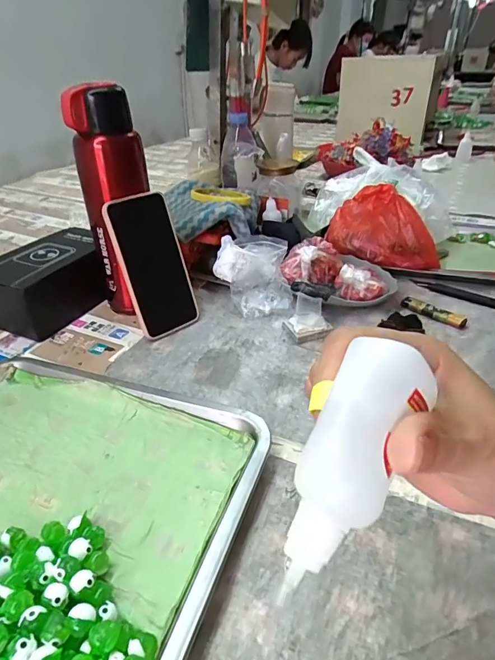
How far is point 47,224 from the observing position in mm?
829

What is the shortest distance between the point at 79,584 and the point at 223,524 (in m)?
0.09

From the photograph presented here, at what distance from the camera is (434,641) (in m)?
0.25

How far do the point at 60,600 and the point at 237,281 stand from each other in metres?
0.40

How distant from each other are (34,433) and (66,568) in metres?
0.16

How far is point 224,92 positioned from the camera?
2.633 feet

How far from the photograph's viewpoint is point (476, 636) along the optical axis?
0.25 metres

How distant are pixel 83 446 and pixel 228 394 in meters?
0.14

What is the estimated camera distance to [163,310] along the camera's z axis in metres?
0.60

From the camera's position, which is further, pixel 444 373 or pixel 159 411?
pixel 159 411

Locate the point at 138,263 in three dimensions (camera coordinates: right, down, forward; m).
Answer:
(-0.144, -0.088, 0.561)

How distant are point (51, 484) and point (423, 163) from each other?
1165mm

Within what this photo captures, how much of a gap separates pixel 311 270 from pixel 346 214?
0.383 feet

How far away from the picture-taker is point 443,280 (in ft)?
1.93

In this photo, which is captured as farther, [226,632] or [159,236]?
[159,236]

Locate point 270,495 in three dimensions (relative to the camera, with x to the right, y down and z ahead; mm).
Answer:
(18, 128, 329)

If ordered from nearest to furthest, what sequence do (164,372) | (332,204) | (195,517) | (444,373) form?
(444,373), (195,517), (164,372), (332,204)

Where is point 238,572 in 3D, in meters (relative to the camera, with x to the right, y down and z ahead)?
(-0.006, 0.160, 0.280)

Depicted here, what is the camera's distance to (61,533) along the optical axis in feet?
0.97

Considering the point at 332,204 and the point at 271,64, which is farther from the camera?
the point at 271,64

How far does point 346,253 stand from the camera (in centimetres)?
61.7

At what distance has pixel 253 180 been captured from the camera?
75.2cm

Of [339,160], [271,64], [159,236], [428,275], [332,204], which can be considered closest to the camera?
[159,236]
